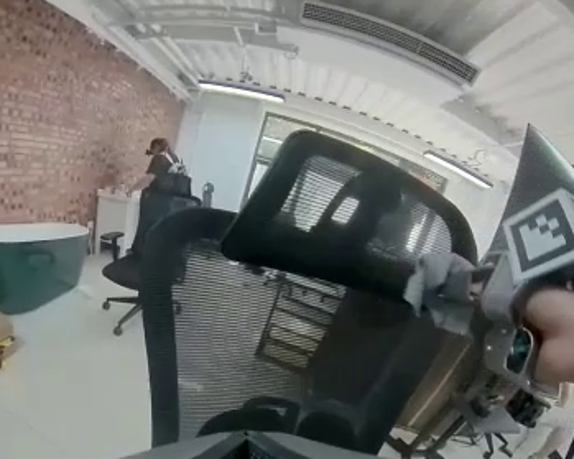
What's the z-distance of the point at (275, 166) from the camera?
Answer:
0.247 m
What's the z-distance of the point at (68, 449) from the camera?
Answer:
0.499 m
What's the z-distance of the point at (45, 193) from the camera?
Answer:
1.718 m
